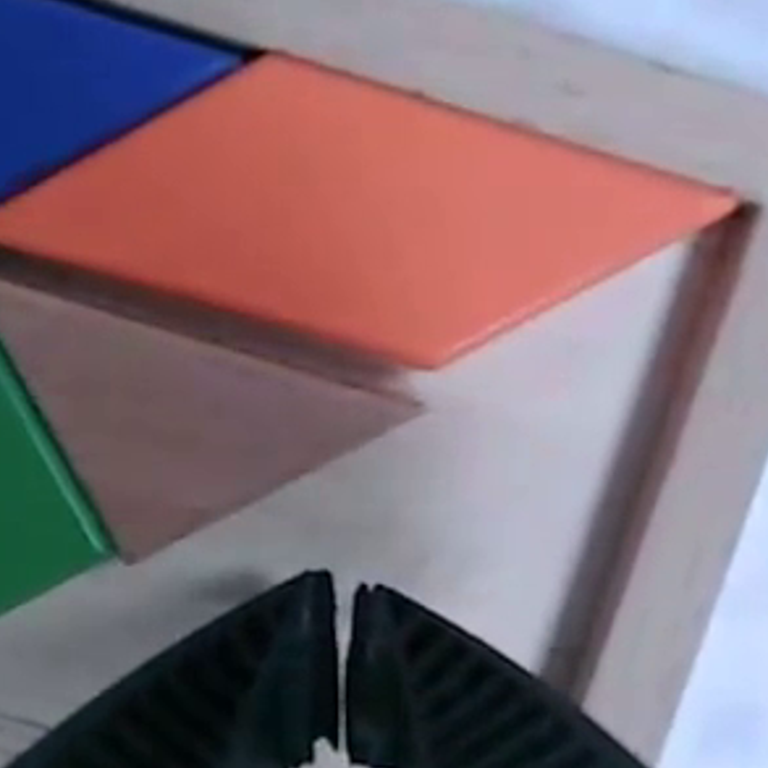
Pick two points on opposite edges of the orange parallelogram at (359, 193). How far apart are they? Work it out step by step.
Physical span ≈ 2.6 cm
Edges: (316, 337), (391, 89)
Span in pixels = √((391 - 316)² + (337 - 89)²) = 259 px
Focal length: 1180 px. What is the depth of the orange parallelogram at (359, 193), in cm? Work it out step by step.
Distance from the camera = focal length × physical span / span in pixels = 1180 × 2.6 / 259 = 11.8 cm
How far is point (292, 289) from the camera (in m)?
0.119
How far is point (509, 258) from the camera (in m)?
0.119
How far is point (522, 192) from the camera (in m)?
0.118
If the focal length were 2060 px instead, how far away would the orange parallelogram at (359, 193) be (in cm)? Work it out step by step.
Distance from the camera = focal length × physical span / span in pixels = 2060 × 2.6 / 259 = 20.7 cm
